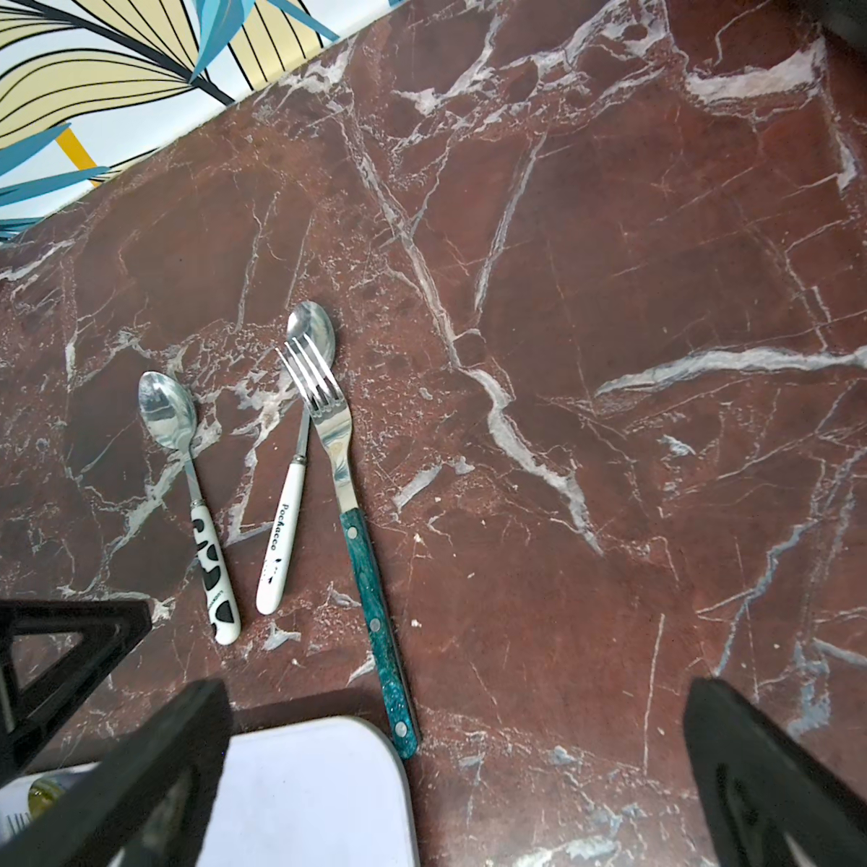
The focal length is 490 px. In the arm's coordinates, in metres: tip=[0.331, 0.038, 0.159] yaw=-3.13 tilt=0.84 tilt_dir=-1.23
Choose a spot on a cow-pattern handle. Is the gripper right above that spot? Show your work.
Cow-pattern handle: at (225, 621)
Going straight down, the gripper lands at: (561, 645)
Gap right in the image ~ -0.186 m
Gap up in the image ~ 0.006 m
Image right, in the arm's axes = (cos(yaw), sin(yaw)) = (cos(-3.13), sin(-3.13)) = (-1.000, -0.012)
Image up, in the arm's axes = (-sin(yaw), cos(yaw)) = (0.012, -1.000)
Move = gap right * image right + gap up * image up = -0.186 * (-1.000, -0.012) + 0.006 * (0.012, -1.000) = (0.186, -0.004) m
New position = tip + move = (0.331, 0.038) + (0.186, -0.004) = (0.517, 0.034) m
Distance to move = sqrt(0.186**2 + (-0.004)**2) = 0.186 m
Lined up (within 0.02 m)? 0.186 >= 0.02, so no
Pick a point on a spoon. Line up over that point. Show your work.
Spoon: at (162, 399)
Going straight down, the gripper lands at: (561, 645)
Gap right in the image ~ -0.251 m
Gap up in the image ~ 0.135 m
Image right, in the arm's axes = (cos(yaw), sin(yaw)) = (cos(-3.13), sin(-3.13)) = (-1.000, -0.012)
Image up, in the arm's axes = (-sin(yaw), cos(yaw)) = (0.012, -1.000)
Move = gap right * image right + gap up * image up = -0.251 * (-1.000, -0.012) + 0.135 * (0.012, -1.000) = (0.253, -0.132) m
New position = tip + move = (0.331, 0.038) + (0.253, -0.132) = (0.584, -0.094) m
Distance to move = sqrt(0.253**2 + (-0.132)**2) = 0.285 m
Already lined up (within 0.02 m)? 0.285 >= 0.02, so no
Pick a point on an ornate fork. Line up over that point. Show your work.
Ornate fork: at (302, 359)
Going straight down, the gripper lands at: (561, 645)
Gap right in the image ~ -0.145 m
Gap up in the image ~ 0.148 m
Image right, in the arm's axes = (cos(yaw), sin(yaw)) = (cos(-3.13), sin(-3.13)) = (-1.000, -0.012)
Image up, in the arm's axes = (-sin(yaw), cos(yaw)) = (0.012, -1.000)
Move = gap right * image right + gap up * image up = -0.145 * (-1.000, -0.012) + 0.148 * (0.012, -1.000) = (0.147, -0.146) m
New position = tip + move = (0.331, 0.038) + (0.147, -0.146) = (0.478, -0.108) m
Distance to move = sqrt(0.147**2 + (-0.146)**2) = 0.207 m
Already lined up (within 0.02 m)? 0.207 >= 0.02, so no
